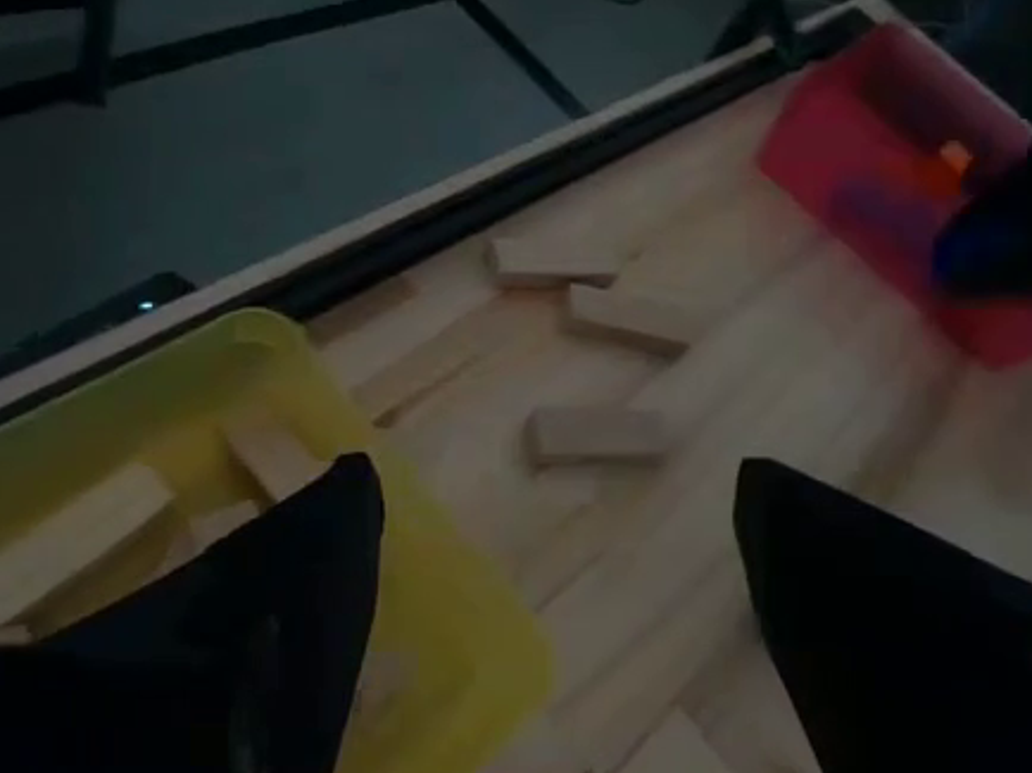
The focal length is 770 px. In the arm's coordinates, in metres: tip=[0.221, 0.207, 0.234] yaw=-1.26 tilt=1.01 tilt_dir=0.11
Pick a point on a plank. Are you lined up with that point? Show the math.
Plank: pixel (36, 567)
Spot straight below the gripper: (340, 760)
Gap right in the image ≈ -0.120 m
Gap up in the image ≈ 0.053 m
Image right, in the arm's axes = (cos(yaw), sin(yaw)) = (cos(-1.26), sin(-1.26)) = (0.306, -0.952)
Image up, in the arm's axes = (-sin(yaw), cos(yaw)) = (0.952, 0.306)
Move = gap right × image right + gap up × image up = -0.120 × (0.306, -0.952) + 0.053 × (0.952, 0.306) = (0.014, 0.130) m
Target = tip + move = (0.221, 0.207) + (0.014, 0.130) = (0.235, 0.337) m
Length of the move = √(0.014² + 0.130²) = 0.131 m
Lined up (within 0.02 m)? 0.131 ≥ 0.02, so no
